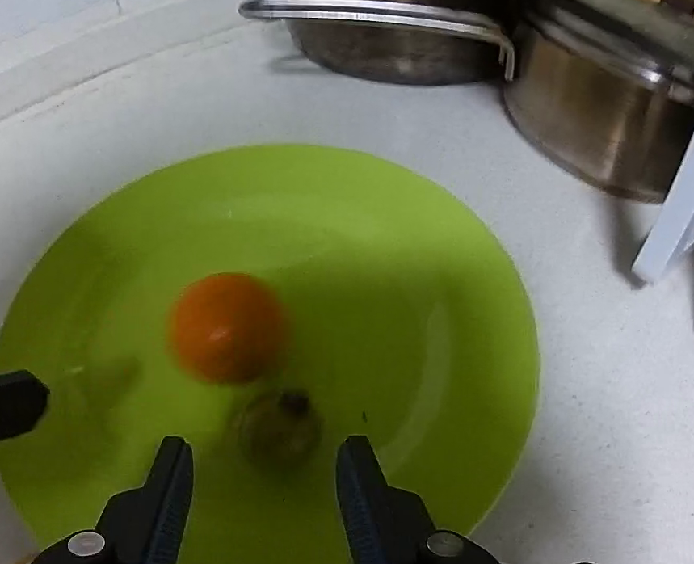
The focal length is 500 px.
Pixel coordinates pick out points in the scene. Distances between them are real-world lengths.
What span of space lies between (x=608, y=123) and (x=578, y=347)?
0.126 metres

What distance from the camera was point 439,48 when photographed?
308 mm

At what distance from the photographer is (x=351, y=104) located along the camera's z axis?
32.1cm

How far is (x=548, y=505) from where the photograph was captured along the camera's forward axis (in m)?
0.156

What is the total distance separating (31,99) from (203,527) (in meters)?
0.395

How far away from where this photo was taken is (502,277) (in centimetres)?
19.6

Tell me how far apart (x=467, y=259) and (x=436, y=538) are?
14.2 cm

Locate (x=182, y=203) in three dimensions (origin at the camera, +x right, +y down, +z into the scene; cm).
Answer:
(-8.1, -4.0, 23.7)

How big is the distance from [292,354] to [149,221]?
0.102 meters

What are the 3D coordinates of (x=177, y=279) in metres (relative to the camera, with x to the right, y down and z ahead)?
(-0.076, -0.001, 0.215)

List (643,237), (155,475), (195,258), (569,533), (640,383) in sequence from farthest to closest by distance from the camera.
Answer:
1. (643,237)
2. (195,258)
3. (640,383)
4. (569,533)
5. (155,475)

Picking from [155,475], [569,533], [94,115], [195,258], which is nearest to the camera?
[155,475]

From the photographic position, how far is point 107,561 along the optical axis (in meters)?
0.064

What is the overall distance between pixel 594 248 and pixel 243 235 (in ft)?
0.585

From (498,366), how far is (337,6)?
226 millimetres

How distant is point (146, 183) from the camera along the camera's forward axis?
23.9 centimetres

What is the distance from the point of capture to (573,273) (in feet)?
0.740

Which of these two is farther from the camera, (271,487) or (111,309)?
(111,309)

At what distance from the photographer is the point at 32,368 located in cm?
17.2

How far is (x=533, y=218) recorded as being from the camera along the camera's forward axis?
250 mm

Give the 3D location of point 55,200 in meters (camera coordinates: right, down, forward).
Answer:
(-0.176, -0.053, 0.265)

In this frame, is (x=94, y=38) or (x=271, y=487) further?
(x=94, y=38)
